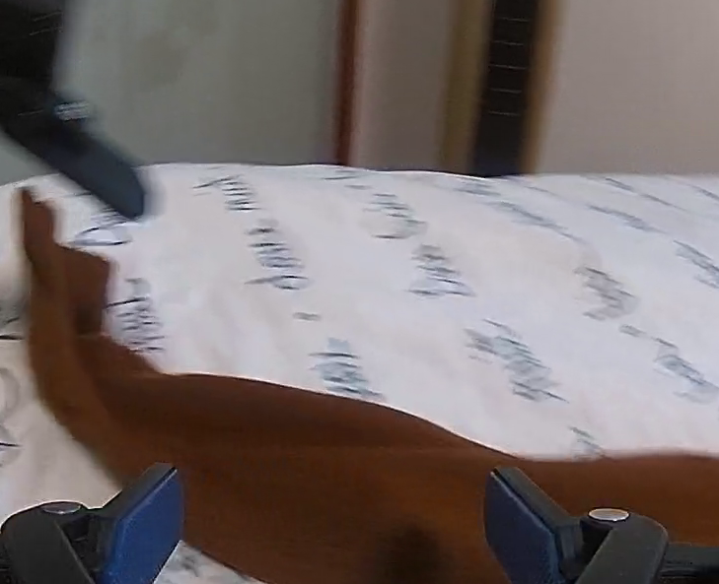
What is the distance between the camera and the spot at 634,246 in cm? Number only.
36.0
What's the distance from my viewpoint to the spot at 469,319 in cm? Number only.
30.5
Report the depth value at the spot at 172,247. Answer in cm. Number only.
31.6
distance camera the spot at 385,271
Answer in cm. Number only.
32.0
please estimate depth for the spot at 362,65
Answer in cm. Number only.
113.0
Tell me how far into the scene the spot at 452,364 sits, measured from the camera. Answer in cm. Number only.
28.3
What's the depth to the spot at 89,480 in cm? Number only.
20.0
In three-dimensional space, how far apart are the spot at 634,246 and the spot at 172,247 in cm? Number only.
22.8
